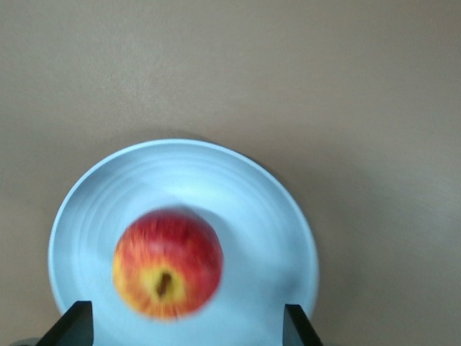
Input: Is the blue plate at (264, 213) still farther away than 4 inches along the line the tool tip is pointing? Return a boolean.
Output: False
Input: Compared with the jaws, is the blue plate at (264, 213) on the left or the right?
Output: right
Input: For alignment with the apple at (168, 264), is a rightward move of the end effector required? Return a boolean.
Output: False
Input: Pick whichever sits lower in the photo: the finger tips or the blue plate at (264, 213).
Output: In the photo, the finger tips appear lower than the blue plate at (264, 213).
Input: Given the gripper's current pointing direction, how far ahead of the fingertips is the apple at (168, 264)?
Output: It's 3.7 centimetres.
